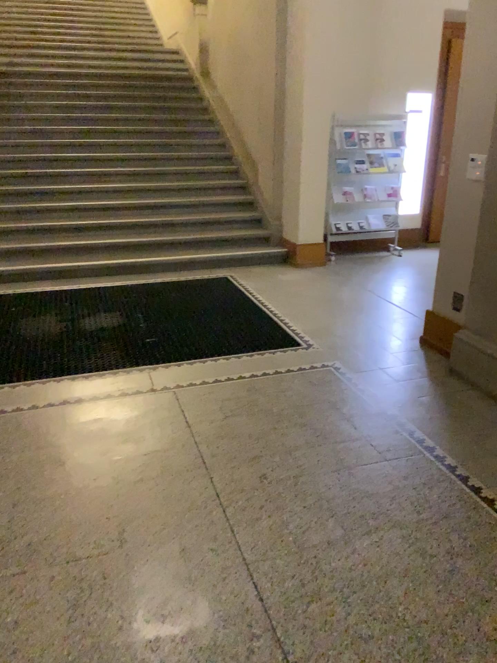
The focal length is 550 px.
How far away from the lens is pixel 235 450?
258cm

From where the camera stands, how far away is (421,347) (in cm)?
373

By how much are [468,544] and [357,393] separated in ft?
4.00

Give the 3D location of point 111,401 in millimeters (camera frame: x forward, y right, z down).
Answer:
(3055, -760, 431)

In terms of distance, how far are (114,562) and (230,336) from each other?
2.21 meters

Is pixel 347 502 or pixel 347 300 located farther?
pixel 347 300

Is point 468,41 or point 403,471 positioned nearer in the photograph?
point 403,471

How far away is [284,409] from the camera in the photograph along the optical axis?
296 cm

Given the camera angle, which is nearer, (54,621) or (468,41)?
(54,621)

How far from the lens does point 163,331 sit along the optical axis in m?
4.07

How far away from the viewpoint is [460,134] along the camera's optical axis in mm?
3271

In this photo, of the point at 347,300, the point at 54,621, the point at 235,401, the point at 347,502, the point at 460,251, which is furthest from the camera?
the point at 347,300

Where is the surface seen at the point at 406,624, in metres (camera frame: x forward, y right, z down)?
(1.68, 0.49, 0.92)

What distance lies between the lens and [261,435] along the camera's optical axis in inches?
107

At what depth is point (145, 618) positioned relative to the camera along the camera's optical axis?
1700 millimetres

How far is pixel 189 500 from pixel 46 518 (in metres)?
0.56

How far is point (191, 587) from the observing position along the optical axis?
1.82 m

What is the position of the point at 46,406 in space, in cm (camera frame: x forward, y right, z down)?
(300, -110, 45)

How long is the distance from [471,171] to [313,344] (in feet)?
4.86

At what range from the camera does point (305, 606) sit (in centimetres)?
174

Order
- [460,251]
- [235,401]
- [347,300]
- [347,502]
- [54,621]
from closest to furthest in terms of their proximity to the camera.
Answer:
[54,621] → [347,502] → [235,401] → [460,251] → [347,300]

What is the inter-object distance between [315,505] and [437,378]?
1471 mm

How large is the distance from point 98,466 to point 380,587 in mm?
1312
